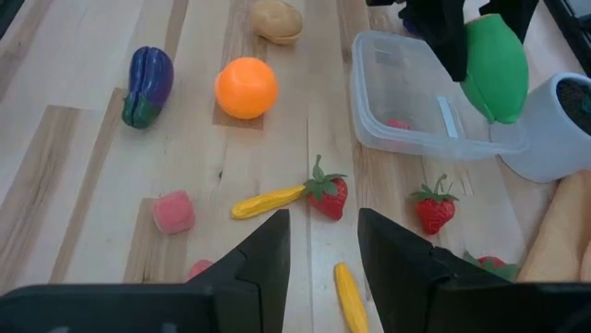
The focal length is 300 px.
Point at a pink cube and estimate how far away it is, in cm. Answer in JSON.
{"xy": [173, 212], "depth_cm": 20.8}
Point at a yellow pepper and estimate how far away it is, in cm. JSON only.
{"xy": [268, 202], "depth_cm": 24.2}
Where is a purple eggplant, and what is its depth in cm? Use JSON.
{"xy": [152, 69], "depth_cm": 24.5}
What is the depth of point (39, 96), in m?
0.245
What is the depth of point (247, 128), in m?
0.278
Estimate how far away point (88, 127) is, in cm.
24.3
